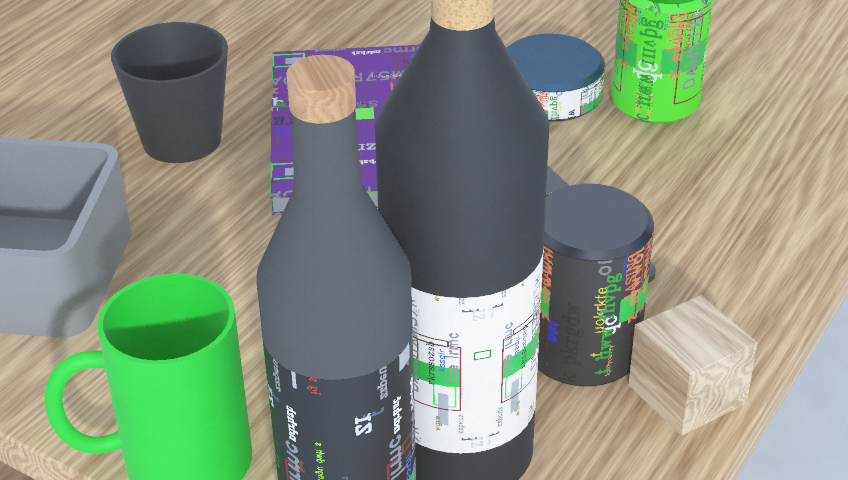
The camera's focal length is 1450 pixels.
farther from lens, the cup @ [175, 105] or point [553, 379] ... The cup @ [175, 105].
camera proximity the can @ [561, 73] vs the bottle @ [468, 241] ... The bottle.
extra camera distance point [200, 46] compared to the block @ [691, 364] ... 26.6 cm.
point [753, 142] behind point [123, 368] (depth) ... 34.1 cm.
closer to viewer point [745, 368] vs point [653, 199] ... Point [745, 368].
point [300, 443] depth ... 73.9 cm.
